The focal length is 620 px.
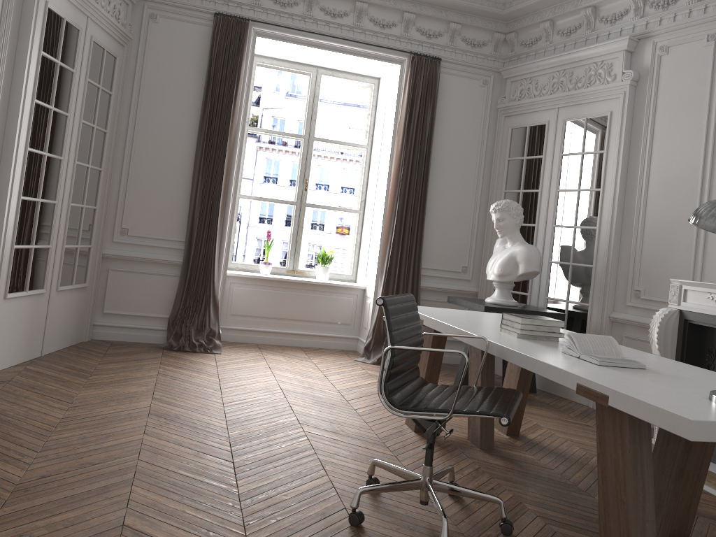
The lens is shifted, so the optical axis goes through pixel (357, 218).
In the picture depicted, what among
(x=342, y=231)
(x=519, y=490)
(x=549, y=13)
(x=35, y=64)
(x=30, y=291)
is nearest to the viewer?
(x=519, y=490)

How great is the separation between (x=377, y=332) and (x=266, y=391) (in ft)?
6.24

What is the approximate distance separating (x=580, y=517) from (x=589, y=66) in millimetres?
4035

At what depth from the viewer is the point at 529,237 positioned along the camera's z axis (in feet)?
19.6

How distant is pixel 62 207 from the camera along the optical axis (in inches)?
186

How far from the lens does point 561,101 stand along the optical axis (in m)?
5.82

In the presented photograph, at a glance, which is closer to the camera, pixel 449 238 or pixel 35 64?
pixel 35 64

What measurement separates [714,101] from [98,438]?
15.4 ft

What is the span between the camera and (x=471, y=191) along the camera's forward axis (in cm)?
655

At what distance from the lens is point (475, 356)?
3.88 metres

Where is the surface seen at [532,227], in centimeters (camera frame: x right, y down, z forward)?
(168, 9, 596)

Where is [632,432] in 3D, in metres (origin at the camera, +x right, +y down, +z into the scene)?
(0.92, 0.72, 2.08)

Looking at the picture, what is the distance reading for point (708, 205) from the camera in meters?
2.23

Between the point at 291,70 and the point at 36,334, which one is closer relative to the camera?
the point at 36,334

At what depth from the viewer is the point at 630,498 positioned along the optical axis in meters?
2.03

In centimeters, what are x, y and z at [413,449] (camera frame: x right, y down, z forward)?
(32, 132, 352)

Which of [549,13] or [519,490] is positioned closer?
[519,490]

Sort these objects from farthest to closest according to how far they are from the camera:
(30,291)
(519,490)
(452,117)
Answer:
(452,117) → (30,291) → (519,490)

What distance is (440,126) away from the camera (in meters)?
6.47

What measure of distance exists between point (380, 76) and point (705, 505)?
5098 millimetres

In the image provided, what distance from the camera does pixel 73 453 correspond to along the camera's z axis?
289 centimetres

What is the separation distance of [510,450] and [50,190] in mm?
3656

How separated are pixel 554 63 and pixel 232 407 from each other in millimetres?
4281
